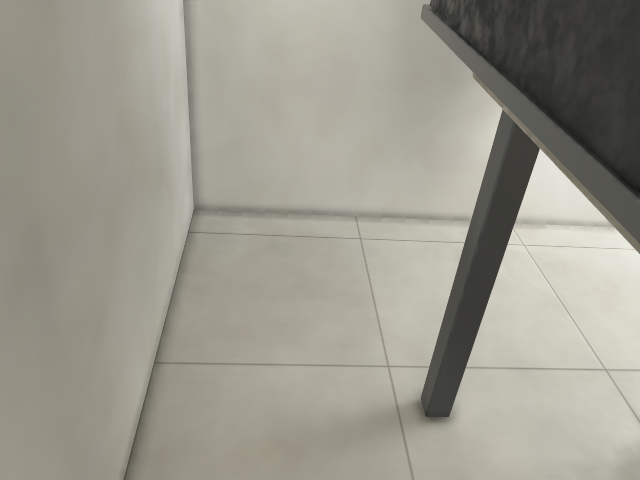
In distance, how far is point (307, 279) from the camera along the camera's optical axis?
168.5 centimetres

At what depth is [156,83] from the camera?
125.9 cm

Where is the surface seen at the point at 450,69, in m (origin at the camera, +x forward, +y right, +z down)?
(1.737, 0.420, -0.549)

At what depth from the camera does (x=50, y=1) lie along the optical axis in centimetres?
65.0

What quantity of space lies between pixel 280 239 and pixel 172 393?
71.7 centimetres

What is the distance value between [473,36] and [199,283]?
108.2 centimetres

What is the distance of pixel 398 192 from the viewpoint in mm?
1982

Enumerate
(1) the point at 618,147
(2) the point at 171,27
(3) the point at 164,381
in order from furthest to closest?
(2) the point at 171,27 > (3) the point at 164,381 > (1) the point at 618,147

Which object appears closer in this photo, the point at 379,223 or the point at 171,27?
the point at 171,27

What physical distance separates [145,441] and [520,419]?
872 millimetres

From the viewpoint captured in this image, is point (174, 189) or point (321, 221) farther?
point (321, 221)

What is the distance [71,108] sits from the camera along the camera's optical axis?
73.1 centimetres

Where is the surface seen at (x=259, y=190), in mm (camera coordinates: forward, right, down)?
(1942, -218, -178)

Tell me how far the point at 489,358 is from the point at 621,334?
0.453 m

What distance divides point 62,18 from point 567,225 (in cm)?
193.7

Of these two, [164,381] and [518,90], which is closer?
[518,90]

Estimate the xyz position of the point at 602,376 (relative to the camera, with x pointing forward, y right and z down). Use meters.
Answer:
(1.446, 0.757, 0.366)

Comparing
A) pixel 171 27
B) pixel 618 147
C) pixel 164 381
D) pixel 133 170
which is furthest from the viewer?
pixel 171 27

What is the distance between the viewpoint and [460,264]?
1088mm

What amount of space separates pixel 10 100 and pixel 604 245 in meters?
2.008

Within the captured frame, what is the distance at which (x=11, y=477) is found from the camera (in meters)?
0.595

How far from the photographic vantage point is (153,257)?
129.9cm

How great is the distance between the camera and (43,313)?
664 millimetres
